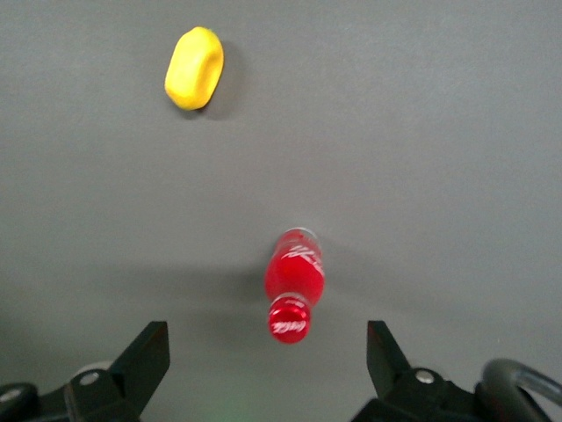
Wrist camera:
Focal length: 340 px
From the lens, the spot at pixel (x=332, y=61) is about 0.359 metres away.
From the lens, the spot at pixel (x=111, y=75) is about 0.373 metres away.
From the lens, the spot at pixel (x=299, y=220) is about 0.386 metres away.
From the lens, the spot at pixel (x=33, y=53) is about 0.375 metres away.
